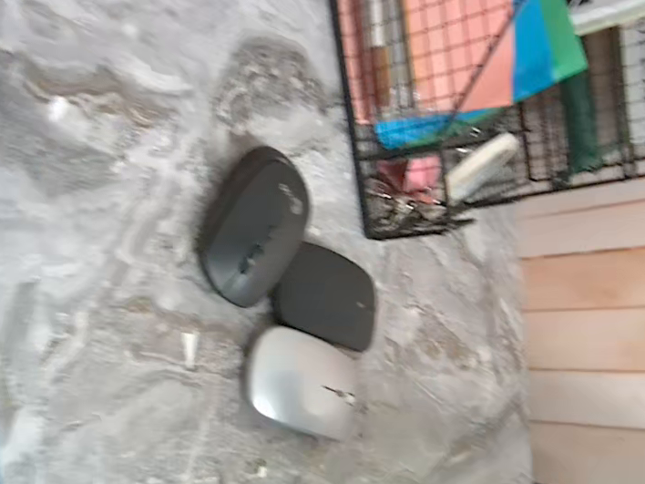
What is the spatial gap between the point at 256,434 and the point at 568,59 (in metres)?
0.329

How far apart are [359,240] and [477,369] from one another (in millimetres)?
240

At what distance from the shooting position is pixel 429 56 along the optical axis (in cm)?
49.0

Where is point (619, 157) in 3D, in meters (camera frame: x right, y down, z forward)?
(0.261, -0.068, 0.570)

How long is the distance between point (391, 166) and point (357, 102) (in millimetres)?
52

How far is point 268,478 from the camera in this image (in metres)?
0.371

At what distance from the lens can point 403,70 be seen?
488mm

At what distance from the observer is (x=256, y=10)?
0.399 metres

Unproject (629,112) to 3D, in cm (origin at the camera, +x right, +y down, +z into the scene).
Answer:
(25.9, -10.1, 55.3)

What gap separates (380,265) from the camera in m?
0.498

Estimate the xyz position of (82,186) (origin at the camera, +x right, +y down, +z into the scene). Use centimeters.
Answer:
(-11.5, -2.4, 28.6)

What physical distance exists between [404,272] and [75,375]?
0.315 meters

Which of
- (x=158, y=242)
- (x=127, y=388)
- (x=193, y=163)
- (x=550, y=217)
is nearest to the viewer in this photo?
(x=127, y=388)

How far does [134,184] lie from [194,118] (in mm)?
58

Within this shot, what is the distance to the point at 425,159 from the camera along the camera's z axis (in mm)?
481

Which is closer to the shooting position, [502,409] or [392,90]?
[392,90]

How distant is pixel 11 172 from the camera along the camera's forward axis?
0.259m

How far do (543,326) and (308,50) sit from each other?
0.501 meters

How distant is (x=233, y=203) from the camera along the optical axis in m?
0.338

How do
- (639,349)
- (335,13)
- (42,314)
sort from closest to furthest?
(42,314) < (335,13) < (639,349)

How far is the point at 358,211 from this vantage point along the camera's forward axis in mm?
479

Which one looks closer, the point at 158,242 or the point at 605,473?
the point at 158,242

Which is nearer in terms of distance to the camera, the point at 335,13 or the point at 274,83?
the point at 274,83
